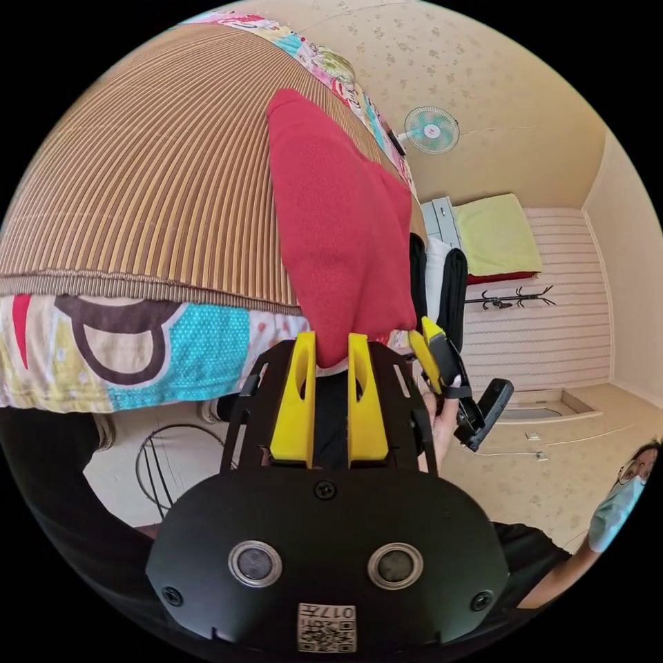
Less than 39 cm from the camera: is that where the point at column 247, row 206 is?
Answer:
Yes.
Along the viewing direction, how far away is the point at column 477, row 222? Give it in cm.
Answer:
151.1 cm.
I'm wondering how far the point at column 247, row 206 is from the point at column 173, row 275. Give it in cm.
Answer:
10.4 cm.
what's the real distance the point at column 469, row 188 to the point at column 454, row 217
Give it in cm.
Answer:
43.9 cm.
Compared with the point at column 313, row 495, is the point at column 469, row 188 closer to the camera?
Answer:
No.
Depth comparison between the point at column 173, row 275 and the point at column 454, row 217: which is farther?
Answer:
The point at column 454, row 217.
